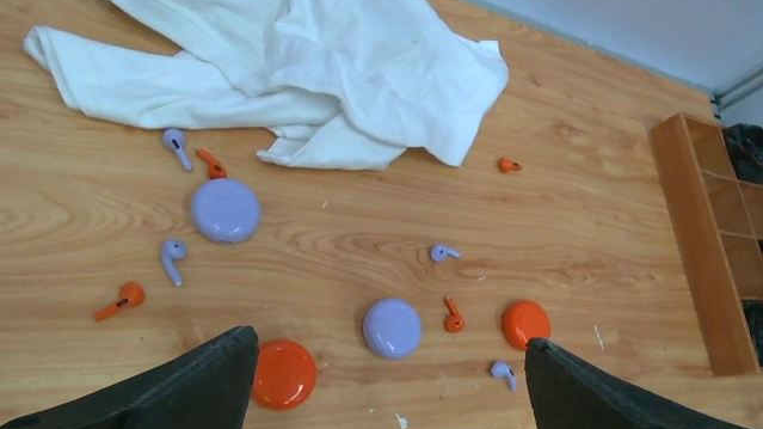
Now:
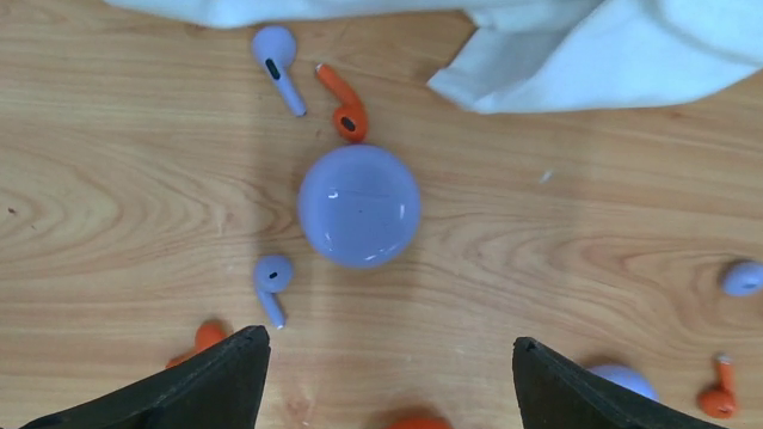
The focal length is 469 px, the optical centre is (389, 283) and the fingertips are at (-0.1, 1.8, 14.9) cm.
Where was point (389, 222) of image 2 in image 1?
[244, 217]
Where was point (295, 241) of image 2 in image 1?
[187, 236]
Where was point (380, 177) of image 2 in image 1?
[237, 193]
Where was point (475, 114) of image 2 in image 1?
[283, 168]
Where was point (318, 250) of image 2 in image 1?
[203, 235]
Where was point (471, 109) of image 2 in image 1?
[281, 163]
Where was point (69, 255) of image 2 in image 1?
[29, 243]
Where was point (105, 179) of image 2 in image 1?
[63, 200]
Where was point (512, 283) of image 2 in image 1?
[319, 259]
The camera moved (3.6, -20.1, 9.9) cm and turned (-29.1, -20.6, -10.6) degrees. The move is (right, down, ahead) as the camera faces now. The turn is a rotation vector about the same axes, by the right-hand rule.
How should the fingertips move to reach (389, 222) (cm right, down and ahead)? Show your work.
In image 1: (244, 217)
Lens distortion: small
With the camera's turn undone = (244, 217) rotated by (29.1, 20.6, 10.6) degrees = (449, -79)
Parallax in y = -79 - 222 = -301 px
Pixels from centre = -79 - 283 = -362 px
Depth = (focal length * move down - pixels from centre * move ahead) / parallax = (469 * (-20.1) - (-362) * 9.9) / (-301) = (-9426.9 - (-3583.8)) / (-301) = -5843.1 / (-301) = 19.4 cm
Right of the camera = (x - centre x) * depth / focal length = (389 - 389) * 19.4 / 469 = 0.0 cm
Down from the camera = (y - centre y) * depth / focal length = (222 - 283) * 19.4 / 469 = -2.5 cm
From the fingertips = (right, down, depth) - fingertips = (0.0, -2.5, 19.4) - (-0.1, 1.8, 14.9) = (0.1, -4.3, 4.5) cm
Would the fingertips close on that exact spot? no
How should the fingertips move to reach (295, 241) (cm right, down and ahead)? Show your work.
In image 1: (187, 236)
Lens distortion: small
With the camera's turn undone = (187, 236) rotated by (29.1, 20.6, 10.6) degrees = (385, -55)
Parallax in y = -55 - 241 = -296 px
Pixels from centre = -55 - 283 = -338 px
Depth = (focal length * move down - pixels from centre * move ahead) / parallax = (469 * (-20.1) - (-338) * 9.9) / (-296) = (-9426.9 - (-3346.2)) / (-296) = -6080.7 / (-296) = 20.5 cm
Right of the camera = (x - centre x) * depth / focal length = (295 - 389) * 20.5 / 469 = -4.1 cm
Down from the camera = (y - centre y) * depth / focal length = (241 - 283) * 20.5 / 469 = -1.8 cm
From the fingertips = (right, down, depth) - fingertips = (-4.1, -1.8, 20.5) - (-0.1, 1.8, 14.9) = (-4.0, -3.6, 5.6) cm
Would the fingertips close on that exact spot? no
